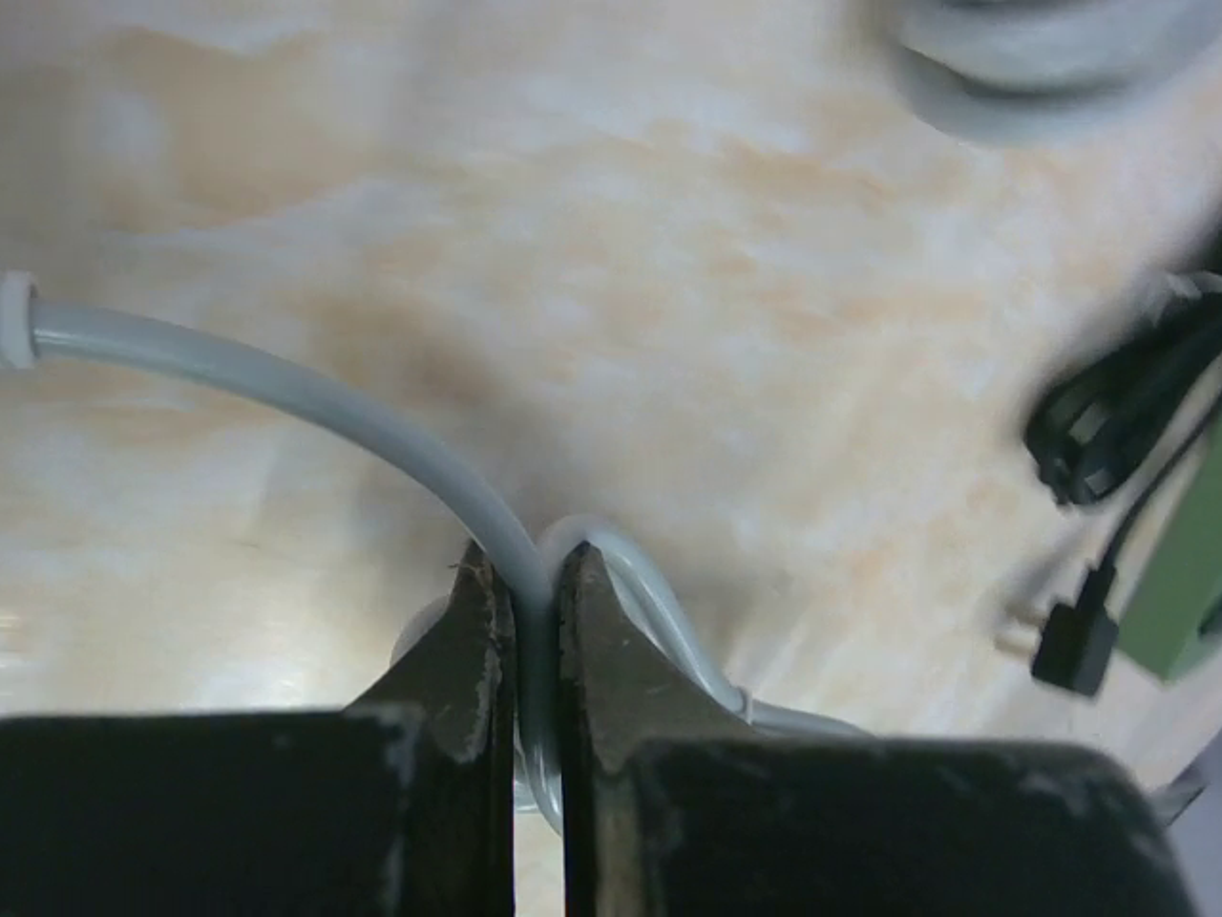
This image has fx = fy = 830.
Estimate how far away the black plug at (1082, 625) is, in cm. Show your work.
Actual size ~ 5.3 cm
Endpoints: (1062, 689), (1103, 565)
Size in pixels = sqrt((1103 - 1062)**2 + (689 - 565)**2) = 131 px
Distance = focal length * actual size / size in pixels = 830 * 5.3 / 131 = 33.6 cm
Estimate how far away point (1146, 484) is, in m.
0.311
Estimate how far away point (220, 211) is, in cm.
13.3
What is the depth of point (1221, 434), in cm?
33.7
